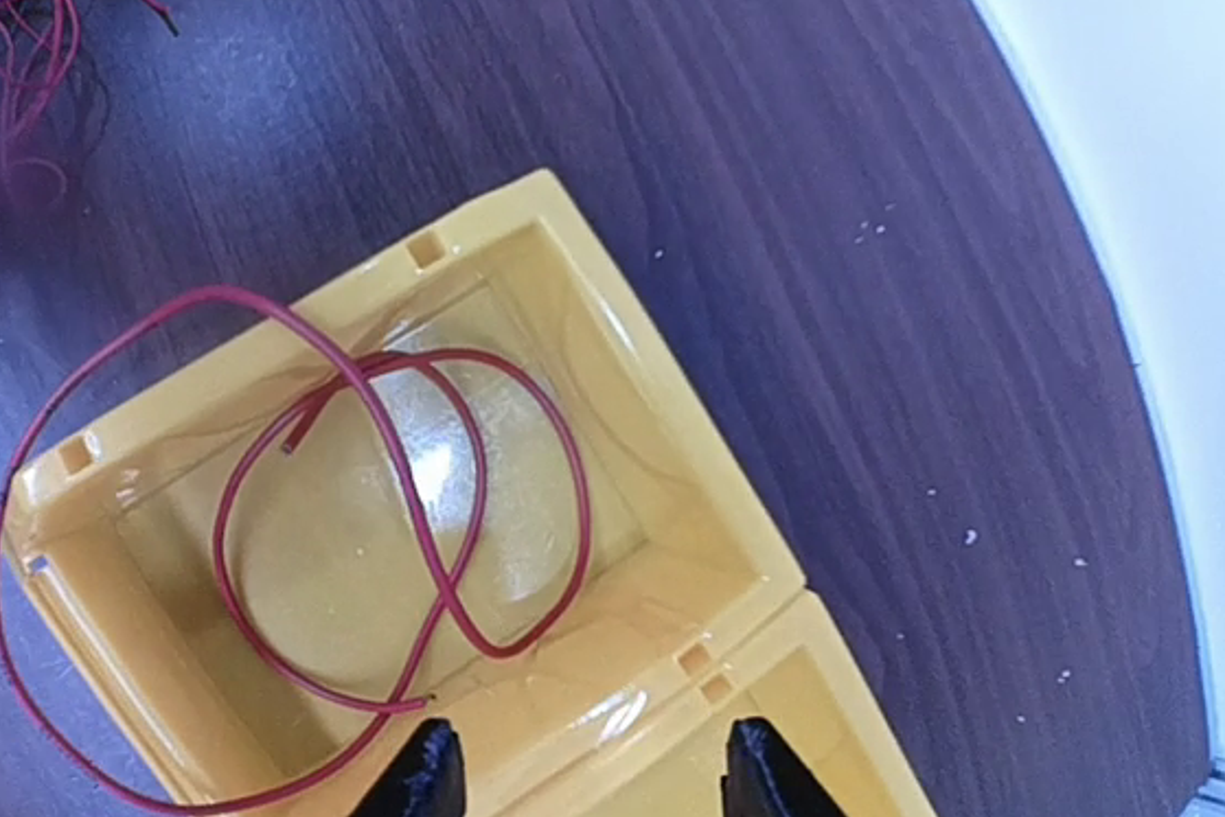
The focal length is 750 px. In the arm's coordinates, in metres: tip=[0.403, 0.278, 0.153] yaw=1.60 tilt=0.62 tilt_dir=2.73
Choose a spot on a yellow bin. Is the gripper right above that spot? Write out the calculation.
Yellow bin: pixel (594, 737)
Spot straight below the gripper: (466, 597)
Offset right in the picture ≈ 0.018 m
Offset up in the picture ≈ -0.022 m
Picture right, in the arm's axes = (cos(yaw), sin(yaw)) = (cos(1.60), sin(1.60)) = (-0.029, 1.000)
Picture up, in the arm's axes = (-sin(yaw), cos(yaw)) = (-1.000, -0.029)
Move = offset right × picture right + offset up × picture up = 0.018 × (-0.029, 1.000) + (-0.022) × (-1.000, -0.029) = (0.021, 0.019) m
New position = tip + move = (0.403, 0.278) + (0.021, 0.019) = (0.424, 0.297) m
Distance to move = √(0.021² + 0.019²) = 0.028 m
Lined up (within 0.02 m)? 0.028 ≥ 0.02, so no
